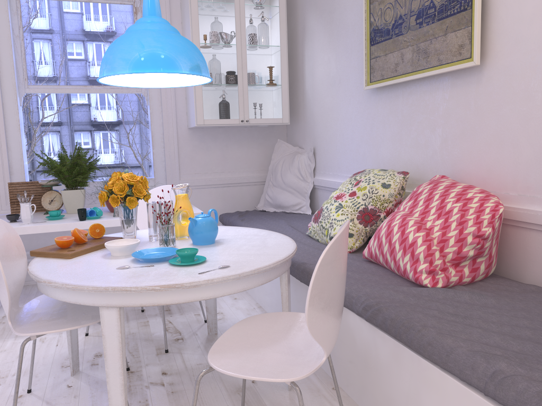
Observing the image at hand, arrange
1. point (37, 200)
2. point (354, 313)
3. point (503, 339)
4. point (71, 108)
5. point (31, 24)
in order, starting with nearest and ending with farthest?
point (503, 339) → point (354, 313) → point (37, 200) → point (31, 24) → point (71, 108)

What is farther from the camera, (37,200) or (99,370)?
(37,200)

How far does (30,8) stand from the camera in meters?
3.80

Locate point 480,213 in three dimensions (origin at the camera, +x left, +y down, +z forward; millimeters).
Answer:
(-854, 44, 1909)

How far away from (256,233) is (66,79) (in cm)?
257

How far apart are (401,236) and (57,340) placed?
79.2 inches

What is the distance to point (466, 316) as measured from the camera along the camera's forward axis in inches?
60.8

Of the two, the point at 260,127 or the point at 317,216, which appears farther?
the point at 260,127

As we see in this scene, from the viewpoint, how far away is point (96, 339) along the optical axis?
8.83 ft

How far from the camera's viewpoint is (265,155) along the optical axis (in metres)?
4.44

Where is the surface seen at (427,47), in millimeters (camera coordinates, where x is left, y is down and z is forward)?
(-798, -790, 2386)

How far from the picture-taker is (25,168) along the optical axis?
3840 millimetres

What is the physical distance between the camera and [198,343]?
2586 mm

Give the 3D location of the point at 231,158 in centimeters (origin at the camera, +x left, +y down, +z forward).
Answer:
(36, -41, 434)

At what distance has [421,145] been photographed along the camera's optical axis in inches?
102

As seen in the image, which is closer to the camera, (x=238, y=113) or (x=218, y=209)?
(x=238, y=113)

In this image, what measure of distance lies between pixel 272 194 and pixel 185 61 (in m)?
2.07

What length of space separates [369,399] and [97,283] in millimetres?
1123

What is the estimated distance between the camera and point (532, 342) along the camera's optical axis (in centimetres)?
134

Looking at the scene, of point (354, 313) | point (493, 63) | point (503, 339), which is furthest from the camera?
point (493, 63)

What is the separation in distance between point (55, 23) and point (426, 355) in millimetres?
3839

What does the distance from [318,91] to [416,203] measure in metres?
1.88

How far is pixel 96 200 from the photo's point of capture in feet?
13.1
